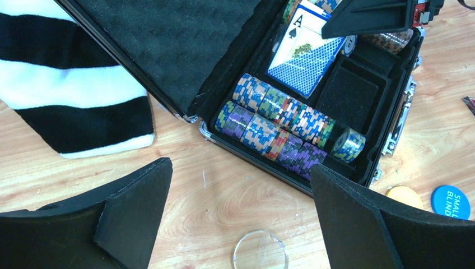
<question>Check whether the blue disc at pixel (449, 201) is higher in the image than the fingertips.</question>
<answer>No.</answer>
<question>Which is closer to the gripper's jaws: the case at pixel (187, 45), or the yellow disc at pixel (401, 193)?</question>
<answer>The case — that one's closer.</answer>
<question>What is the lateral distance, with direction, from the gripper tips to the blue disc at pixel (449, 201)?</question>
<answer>I'd say 27.3 centimetres to the right.</answer>
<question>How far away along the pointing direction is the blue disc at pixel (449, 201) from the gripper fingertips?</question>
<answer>The blue disc at pixel (449, 201): 6.0 centimetres.</answer>
